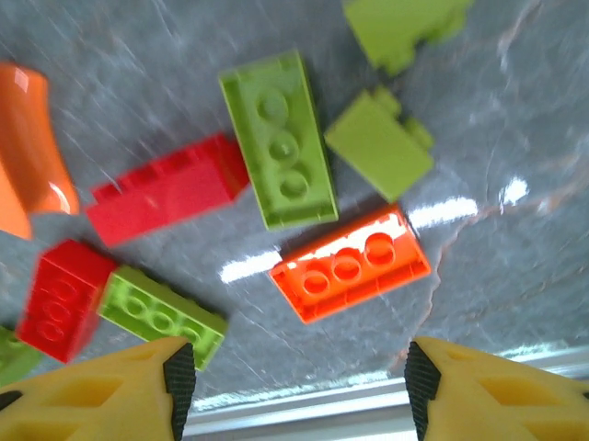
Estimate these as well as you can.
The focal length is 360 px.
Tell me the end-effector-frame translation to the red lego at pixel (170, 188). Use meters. left by 0.048m, up by 0.023m, forward by 0.057m
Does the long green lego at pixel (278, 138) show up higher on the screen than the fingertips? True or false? true
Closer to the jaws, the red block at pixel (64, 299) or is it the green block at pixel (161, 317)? the green block
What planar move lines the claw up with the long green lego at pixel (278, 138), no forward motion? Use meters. left by 0.008m, up by 0.039m
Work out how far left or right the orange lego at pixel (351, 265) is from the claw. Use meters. right by 0.023m
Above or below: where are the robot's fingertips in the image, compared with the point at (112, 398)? above
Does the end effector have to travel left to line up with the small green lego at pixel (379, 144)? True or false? false
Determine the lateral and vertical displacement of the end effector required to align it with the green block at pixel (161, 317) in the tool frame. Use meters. left by 0.073m, down by 0.059m
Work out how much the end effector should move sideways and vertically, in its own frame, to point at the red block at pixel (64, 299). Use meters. left by 0.119m, down by 0.044m
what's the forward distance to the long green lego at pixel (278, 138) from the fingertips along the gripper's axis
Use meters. 0.071m
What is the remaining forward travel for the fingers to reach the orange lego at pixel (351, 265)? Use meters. 0.066m
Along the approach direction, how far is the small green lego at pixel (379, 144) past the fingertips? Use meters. 0.045m
